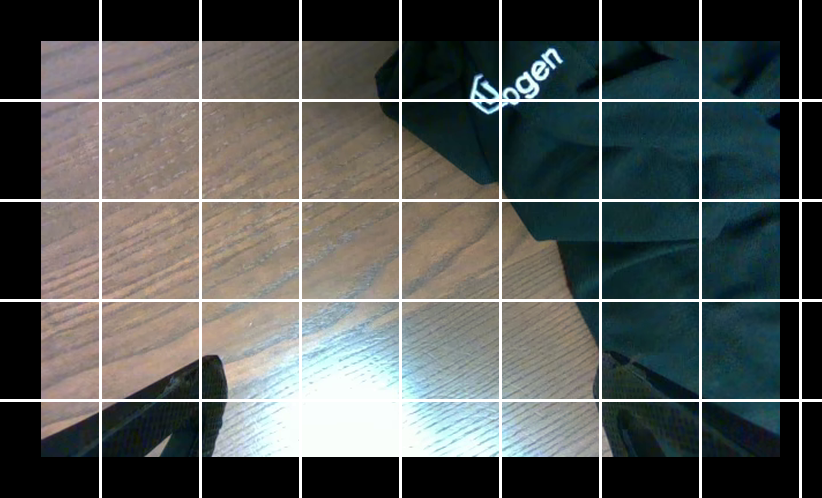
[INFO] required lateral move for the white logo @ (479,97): Right.
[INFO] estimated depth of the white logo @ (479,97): 20.1 centimetres.
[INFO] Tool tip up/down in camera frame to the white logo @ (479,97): Up.
